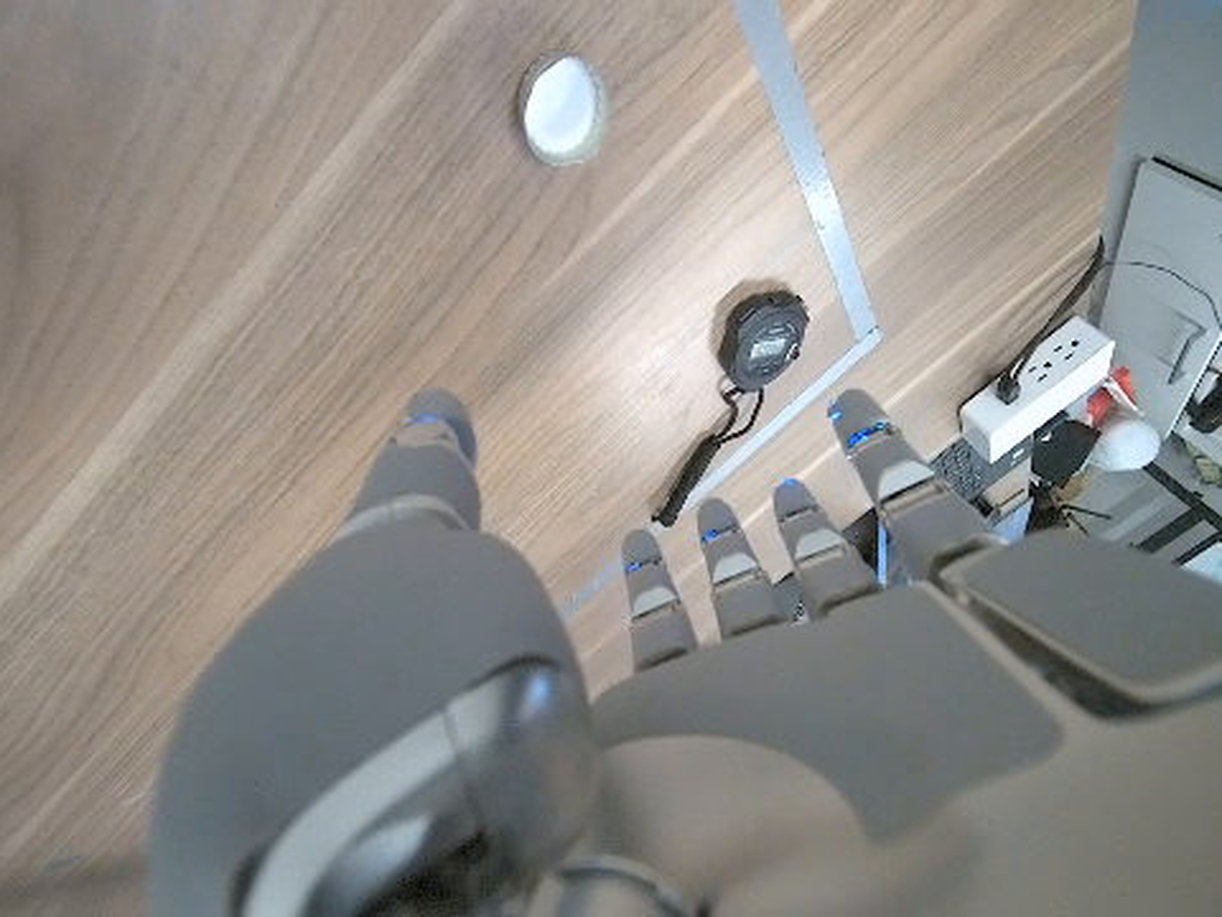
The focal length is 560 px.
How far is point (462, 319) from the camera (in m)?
0.300
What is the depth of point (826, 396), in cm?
48.9
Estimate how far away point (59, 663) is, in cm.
34.0
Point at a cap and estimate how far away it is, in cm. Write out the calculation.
Position in the image: (561, 103)
Edges: (520, 114), (603, 107)
Size in the image = √((603 - 520)² + (114 - 107)²) = 83 px
Physical size ≈ 3.8 cm
Depth = focal length × physical size / size in the image = 560 × 3.8 / 83 = 25.6 cm
